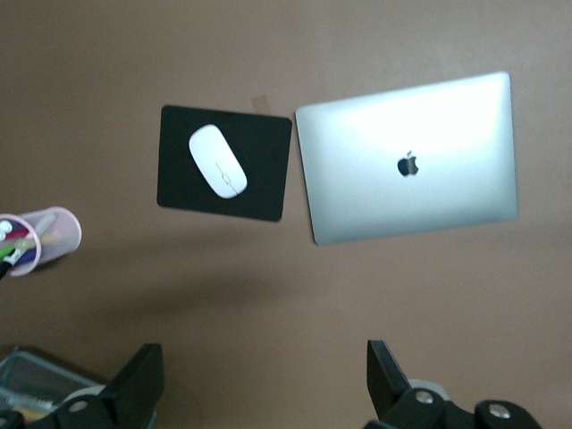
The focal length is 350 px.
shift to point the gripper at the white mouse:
left: 107mm / up: 130mm
